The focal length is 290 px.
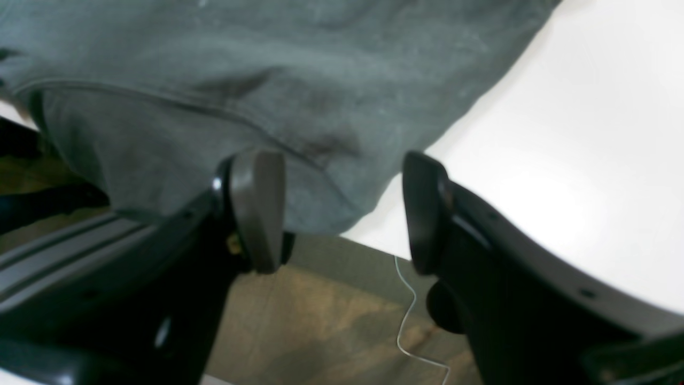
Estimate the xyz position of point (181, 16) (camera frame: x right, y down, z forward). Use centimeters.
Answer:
(-8.6, -9.4, 15.4)

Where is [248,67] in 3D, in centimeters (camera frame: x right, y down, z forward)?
(-4.8, -6.4, 14.9)

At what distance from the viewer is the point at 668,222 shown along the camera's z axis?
0.509ft

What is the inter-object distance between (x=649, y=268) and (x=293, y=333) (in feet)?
3.50

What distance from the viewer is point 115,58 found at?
157 mm

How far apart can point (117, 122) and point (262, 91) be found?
88 mm

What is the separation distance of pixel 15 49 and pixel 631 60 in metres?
0.33

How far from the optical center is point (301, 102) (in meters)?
0.15

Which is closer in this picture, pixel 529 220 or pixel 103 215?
pixel 529 220

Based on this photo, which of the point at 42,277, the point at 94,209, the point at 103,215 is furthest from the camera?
the point at 94,209

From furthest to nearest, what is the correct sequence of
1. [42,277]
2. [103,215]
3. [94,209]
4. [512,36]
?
1. [94,209]
2. [103,215]
3. [42,277]
4. [512,36]

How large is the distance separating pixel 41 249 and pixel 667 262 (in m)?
0.42

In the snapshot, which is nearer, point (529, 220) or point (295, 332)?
point (529, 220)

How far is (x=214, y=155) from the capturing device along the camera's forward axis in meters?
0.17

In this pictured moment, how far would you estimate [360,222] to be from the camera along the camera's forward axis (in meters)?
0.17

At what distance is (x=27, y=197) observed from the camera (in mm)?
796

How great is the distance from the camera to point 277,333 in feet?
3.49

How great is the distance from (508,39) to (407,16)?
0.05 metres

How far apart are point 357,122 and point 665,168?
0.16m

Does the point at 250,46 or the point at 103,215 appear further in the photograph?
the point at 103,215

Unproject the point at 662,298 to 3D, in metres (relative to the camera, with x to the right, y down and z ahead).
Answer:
(0.184, 0.061, 0.165)

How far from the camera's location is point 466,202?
8.0 cm

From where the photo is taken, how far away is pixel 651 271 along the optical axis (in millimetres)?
162
